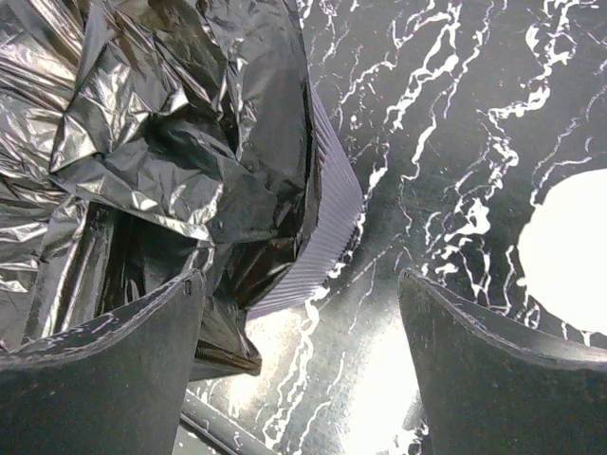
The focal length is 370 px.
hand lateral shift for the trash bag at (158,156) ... 7.3 cm left
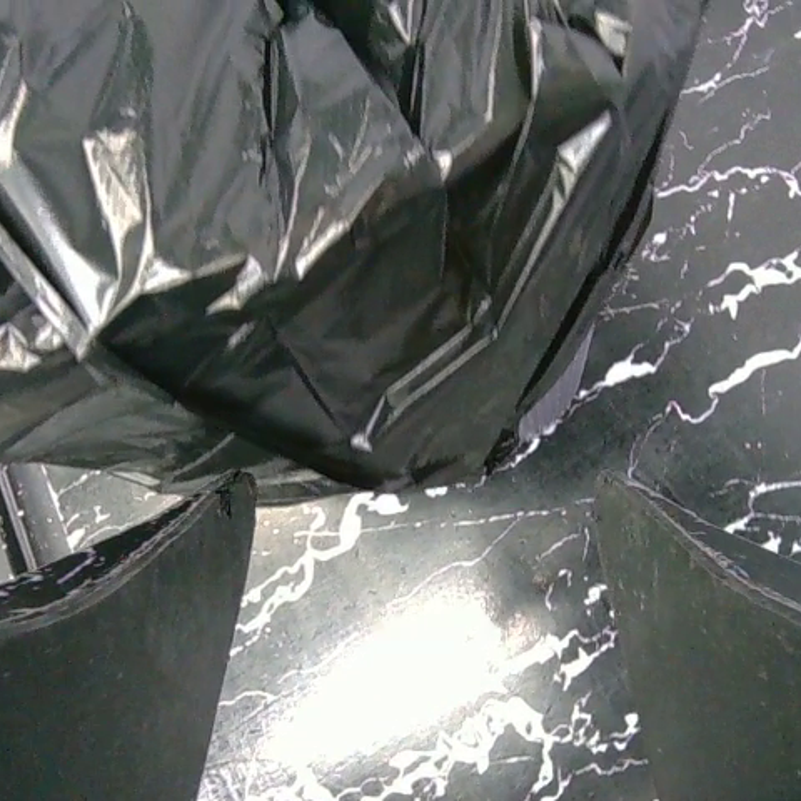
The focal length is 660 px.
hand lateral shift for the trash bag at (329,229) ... 1.2 cm left
